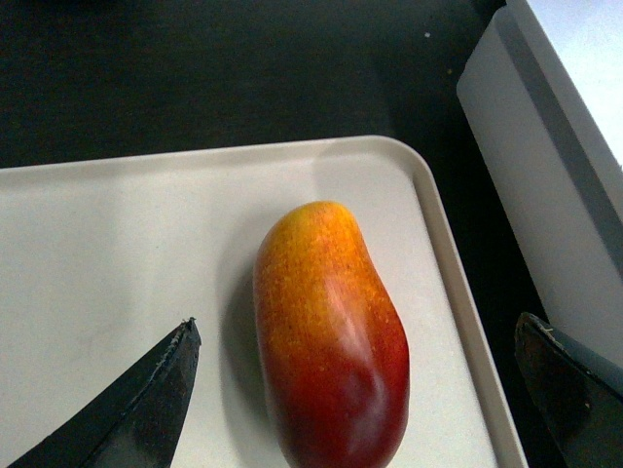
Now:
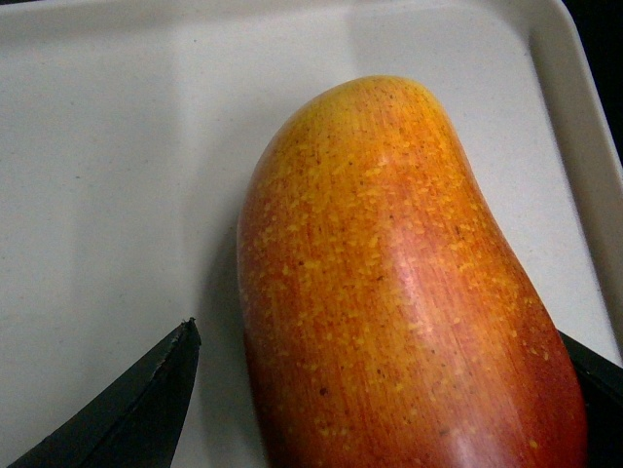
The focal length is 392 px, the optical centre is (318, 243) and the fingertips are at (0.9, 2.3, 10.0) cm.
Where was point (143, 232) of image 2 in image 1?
[193, 276]
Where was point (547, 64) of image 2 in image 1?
[422, 191]
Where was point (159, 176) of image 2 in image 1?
[204, 246]
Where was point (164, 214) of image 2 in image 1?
[206, 266]
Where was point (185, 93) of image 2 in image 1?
[220, 202]
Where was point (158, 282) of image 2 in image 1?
[200, 304]
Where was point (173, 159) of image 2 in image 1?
[213, 237]
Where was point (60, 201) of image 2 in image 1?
[146, 259]
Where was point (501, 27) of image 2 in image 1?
[397, 172]
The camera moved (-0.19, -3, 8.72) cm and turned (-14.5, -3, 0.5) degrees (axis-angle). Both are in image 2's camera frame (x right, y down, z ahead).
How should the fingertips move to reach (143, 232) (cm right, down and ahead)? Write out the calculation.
Same point in image 1: (193, 276)
Lens distortion: small
With the camera's turn undone = (193, 276) rotated by (14.5, 3, -0.5) degrees = (214, 177)
Shift in x = 214 − 143 = 71 px
Pixels from centre = 214 − 318 = -104 px
Depth = (focal length × move right − pixels from centre × move ahead) ÷ shift = (392 × (-0.19) − (-104) × 8.72) ÷ 71 = (-74.48 − (-906.88)) ÷ 71 = 832.4 ÷ 71 = 11.7 cm
Right of the camera = (x − centre x) × depth ÷ focal length = (143 − 318) × 11.7 ÷ 392 = -5.2 cm
Down from the camera = (y − centre y) × depth ÷ focal length = (232 − 243) × 11.7 ÷ 392 = -0.3 cm
From the fingertips = (right, down, depth) − fingertips = (-5.2, -0.3, 11.7) − (0.9, 2.3, 10.0) = (-6.1, -2.6, 1.7) cm
Between the fingers? no
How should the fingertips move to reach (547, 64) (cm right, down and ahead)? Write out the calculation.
Same point in image 1: (422, 191)
Lens distortion: small
With the camera's turn undone = (422, 191) rotated by (14.5, 3, -0.5) degrees = (452, 81)
Shift in x = 452 − 547 = -95 px
Pixels from centre = 452 − 318 = 134 px
Depth = (focal length × move right − pixels from centre × move ahead) ÷ shift = (392 × (-0.19) − 134 × 8.72) ÷ (-95) = (-74.48 − 1168.48) ÷ (-95) = -1242.96 ÷ (-95) = 13.1 cm
Right of the camera ≈ 7.8 cm
Down from the camera ≈ -6.1 cm
From the fingertips = (right, down, depth) − fingertips = (7.8, -6.1, 13.1) − (0.9, 2.3, 10.0) = (6.9, -8.4, 3.1) cm
Between the fingers? no
